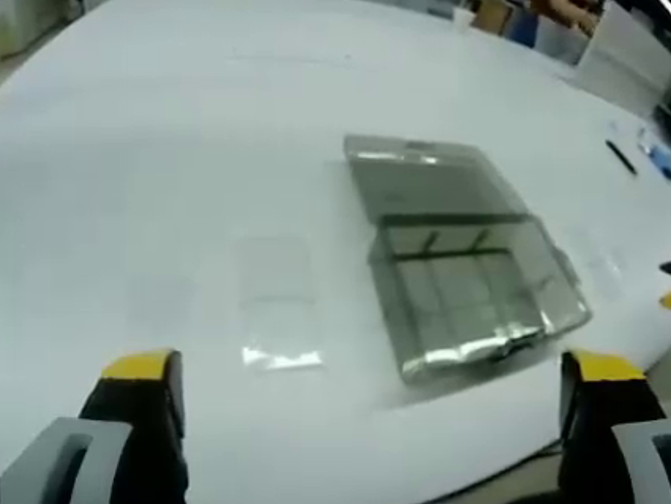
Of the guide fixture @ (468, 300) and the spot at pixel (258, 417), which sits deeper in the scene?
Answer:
guide fixture @ (468, 300)
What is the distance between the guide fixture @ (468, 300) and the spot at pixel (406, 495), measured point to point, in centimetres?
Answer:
16.4
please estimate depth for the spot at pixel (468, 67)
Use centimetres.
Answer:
62.7
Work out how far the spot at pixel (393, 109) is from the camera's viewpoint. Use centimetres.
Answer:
42.9
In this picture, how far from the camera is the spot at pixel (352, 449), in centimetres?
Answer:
18.5
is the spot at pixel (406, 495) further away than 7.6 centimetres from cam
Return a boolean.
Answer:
True
